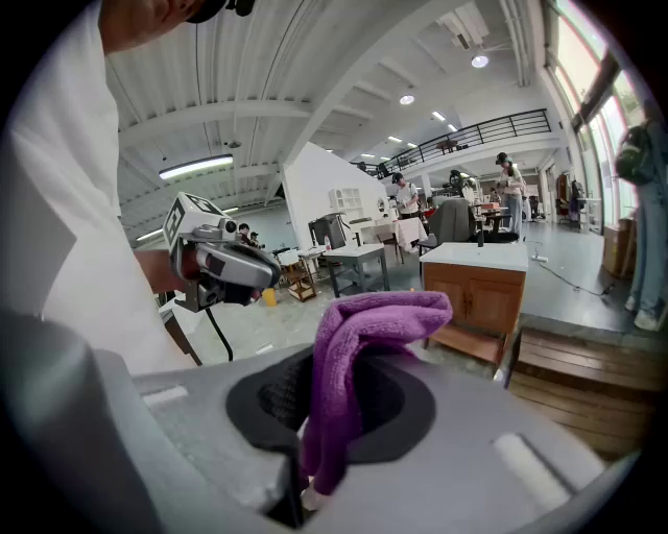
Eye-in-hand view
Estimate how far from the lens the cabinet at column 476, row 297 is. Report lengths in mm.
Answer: 734 mm
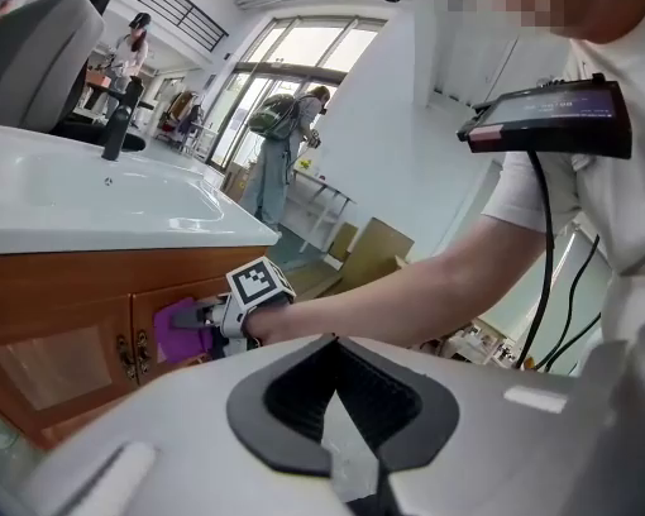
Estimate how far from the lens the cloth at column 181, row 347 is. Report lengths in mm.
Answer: 254 mm
